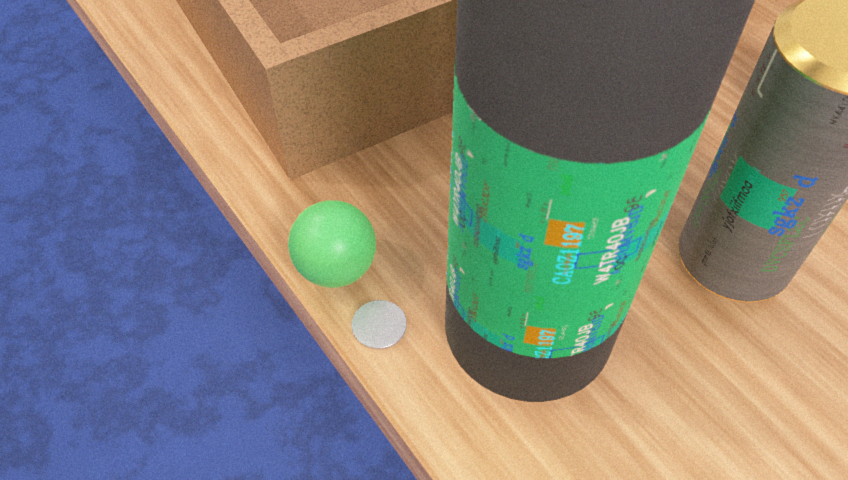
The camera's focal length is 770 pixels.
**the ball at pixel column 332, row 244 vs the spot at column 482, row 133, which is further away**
ball at pixel column 332, row 244

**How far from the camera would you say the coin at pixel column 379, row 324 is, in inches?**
13.6

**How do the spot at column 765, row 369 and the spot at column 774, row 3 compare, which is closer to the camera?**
spot at column 765, row 369

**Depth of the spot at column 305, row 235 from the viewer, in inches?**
13.1

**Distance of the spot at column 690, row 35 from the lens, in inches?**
6.9

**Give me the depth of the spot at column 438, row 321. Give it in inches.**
13.8

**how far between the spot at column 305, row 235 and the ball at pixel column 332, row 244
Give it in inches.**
0.5

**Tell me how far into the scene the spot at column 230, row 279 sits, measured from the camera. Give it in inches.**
52.5

